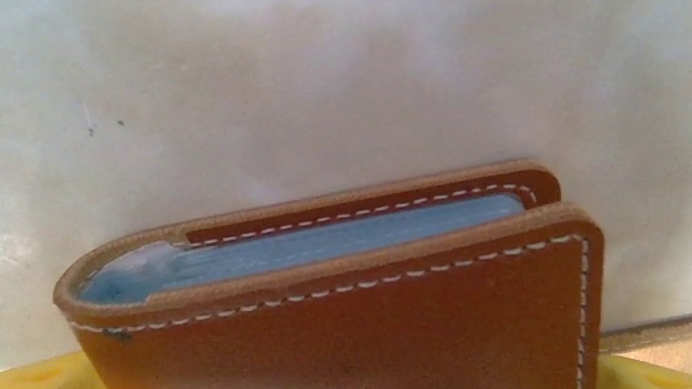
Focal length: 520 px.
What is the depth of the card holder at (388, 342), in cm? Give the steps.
Real size ≈ 7.1 cm
Edges: (74, 331), (597, 331)
Size in pixels = 597 − 74 = 523 px
Depth = focal length × real size / size in pixels = 520 × 7.1 / 523 = 7.1 cm
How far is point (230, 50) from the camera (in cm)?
7.0
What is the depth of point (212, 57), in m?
0.071
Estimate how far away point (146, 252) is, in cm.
8.1
